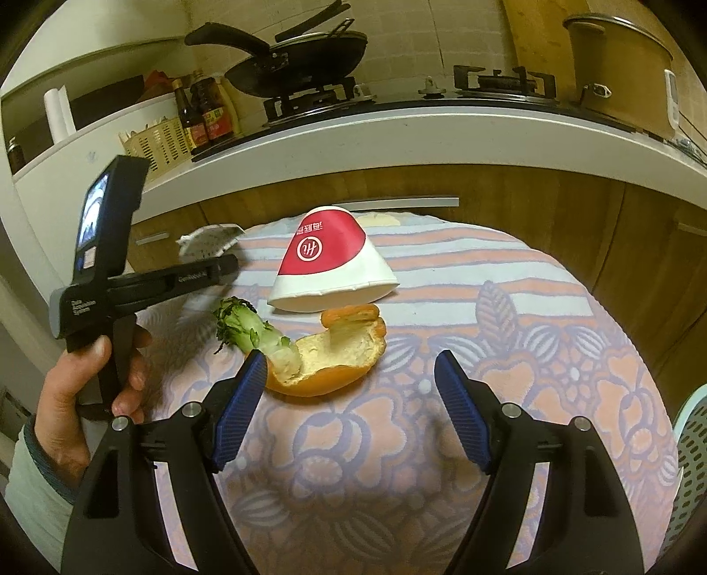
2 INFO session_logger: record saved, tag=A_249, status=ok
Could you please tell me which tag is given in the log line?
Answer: A_249
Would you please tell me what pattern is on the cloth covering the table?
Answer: It has a pattern of flowers and leaves, with stripes toward the far side.
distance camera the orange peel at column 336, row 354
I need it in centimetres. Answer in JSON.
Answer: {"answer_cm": 14.1}
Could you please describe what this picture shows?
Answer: In a kitchen, a hand holds a black device beside a cloth-covered table with an orange peel, a green vegetable stalk and an upturned paper cup on it, while two gripper jaws reach in from the bottom edge.
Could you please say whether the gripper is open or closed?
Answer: The gripper is open.
